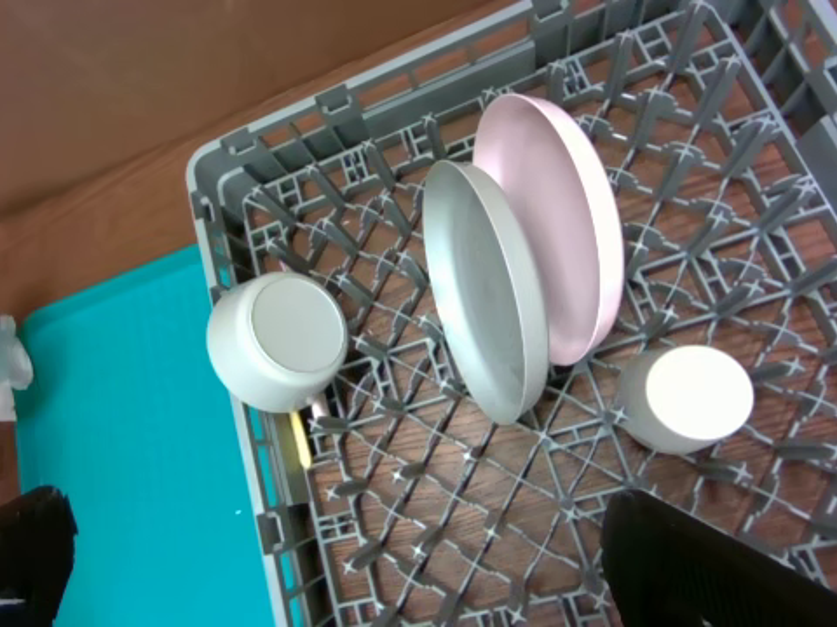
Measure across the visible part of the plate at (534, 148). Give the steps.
Real size ~ 16.1 cm
Edges: (510, 94), (605, 335)
Apparent size = sqrt((605 - 510)**2 + (335 - 94)**2) = 259 px
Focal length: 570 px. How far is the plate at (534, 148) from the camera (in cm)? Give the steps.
Distance from the camera = focal length * real size / apparent size = 570 * 16.1 / 259 = 35.4 cm
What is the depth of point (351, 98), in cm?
49.4
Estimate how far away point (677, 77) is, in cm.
48.2
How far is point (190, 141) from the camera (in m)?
0.657
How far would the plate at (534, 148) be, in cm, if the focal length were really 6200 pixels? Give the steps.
Distance from the camera = focal length * real size / apparent size = 6200 * 16.1 / 259 = 385.4 cm
